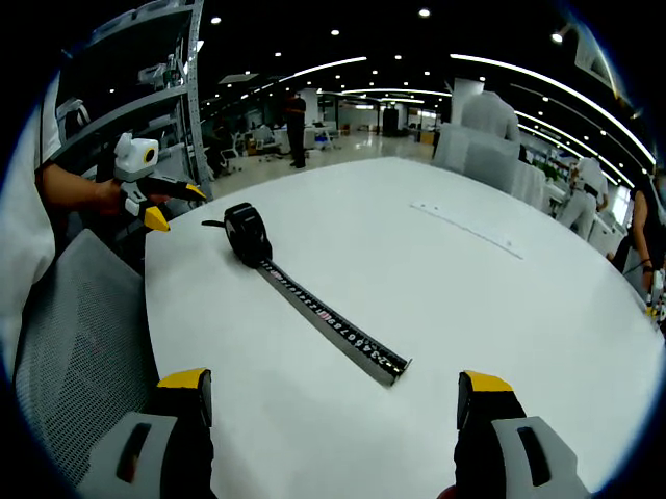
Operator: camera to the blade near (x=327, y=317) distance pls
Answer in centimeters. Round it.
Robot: Close to 23 centimeters.
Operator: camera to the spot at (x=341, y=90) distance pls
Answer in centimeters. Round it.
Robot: Close to 495 centimeters.
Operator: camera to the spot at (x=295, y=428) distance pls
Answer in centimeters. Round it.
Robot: Close to 14 centimeters.
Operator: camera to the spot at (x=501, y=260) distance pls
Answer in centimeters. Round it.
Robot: Close to 30 centimeters.
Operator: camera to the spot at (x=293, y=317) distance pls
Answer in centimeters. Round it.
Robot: Close to 24 centimeters.
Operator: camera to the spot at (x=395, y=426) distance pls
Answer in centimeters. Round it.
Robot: Close to 14 centimeters.
